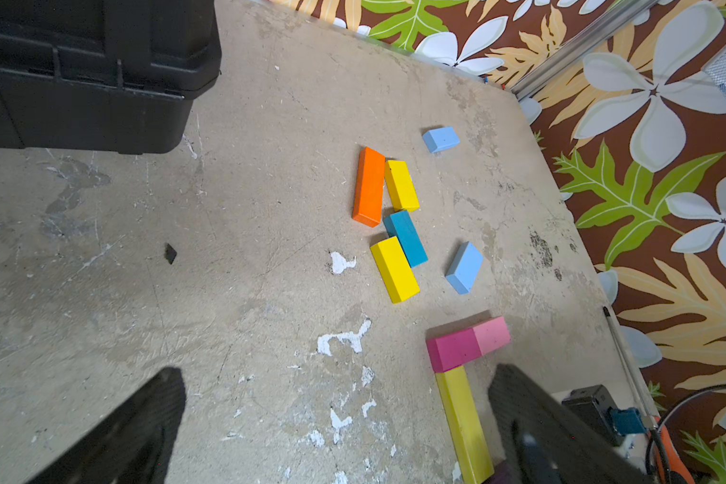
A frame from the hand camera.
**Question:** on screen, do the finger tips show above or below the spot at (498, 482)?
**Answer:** Above

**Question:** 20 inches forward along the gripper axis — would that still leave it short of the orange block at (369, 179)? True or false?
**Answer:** False

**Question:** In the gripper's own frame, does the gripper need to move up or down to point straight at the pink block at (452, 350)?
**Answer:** Down

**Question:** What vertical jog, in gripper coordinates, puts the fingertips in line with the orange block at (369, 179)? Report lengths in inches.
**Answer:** 2.1 inches down

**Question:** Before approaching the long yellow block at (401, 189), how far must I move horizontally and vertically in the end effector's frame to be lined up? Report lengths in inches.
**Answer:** 2.8 inches right; 2.8 inches down

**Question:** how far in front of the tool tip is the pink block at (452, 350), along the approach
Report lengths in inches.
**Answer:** Approx. 6.6 inches

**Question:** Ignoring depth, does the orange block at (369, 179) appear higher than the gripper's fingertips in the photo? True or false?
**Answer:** True

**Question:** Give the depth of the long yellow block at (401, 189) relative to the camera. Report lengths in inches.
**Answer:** Approx. 15.1 inches

